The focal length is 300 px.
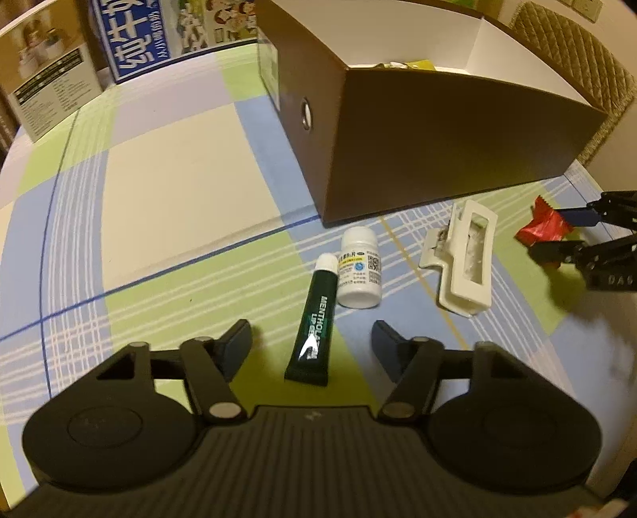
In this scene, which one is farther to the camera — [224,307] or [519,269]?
[519,269]

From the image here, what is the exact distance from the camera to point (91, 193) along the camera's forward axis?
21.7 centimetres

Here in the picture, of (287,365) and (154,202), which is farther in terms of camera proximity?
(154,202)

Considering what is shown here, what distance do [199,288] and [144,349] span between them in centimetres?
10.3

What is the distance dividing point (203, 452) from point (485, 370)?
76mm

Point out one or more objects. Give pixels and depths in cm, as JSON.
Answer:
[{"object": "lip balm tube", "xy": [313, 327], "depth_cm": 16.9}, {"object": "white pill bottle", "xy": [358, 273], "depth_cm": 17.1}, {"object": "checked tablecloth", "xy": [167, 191], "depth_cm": 22.2}, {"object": "brown box", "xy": [438, 132], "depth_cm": 15.6}]

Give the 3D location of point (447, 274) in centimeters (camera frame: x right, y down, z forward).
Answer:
(8.9, 1.5, 18.4)

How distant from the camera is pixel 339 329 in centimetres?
18.0

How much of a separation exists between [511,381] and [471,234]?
0.528 ft

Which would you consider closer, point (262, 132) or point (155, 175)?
point (155, 175)

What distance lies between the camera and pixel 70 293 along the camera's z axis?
0.562 ft

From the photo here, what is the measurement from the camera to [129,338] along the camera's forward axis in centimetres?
16.3

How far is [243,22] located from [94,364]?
0.46 m

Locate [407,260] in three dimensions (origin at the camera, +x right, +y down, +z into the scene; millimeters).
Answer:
(68, 6, 207)

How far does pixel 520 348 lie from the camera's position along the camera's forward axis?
6.82 inches

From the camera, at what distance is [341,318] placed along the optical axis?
0.601 feet

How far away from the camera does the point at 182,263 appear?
7.60 inches

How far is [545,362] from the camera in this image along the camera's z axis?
0.17 metres
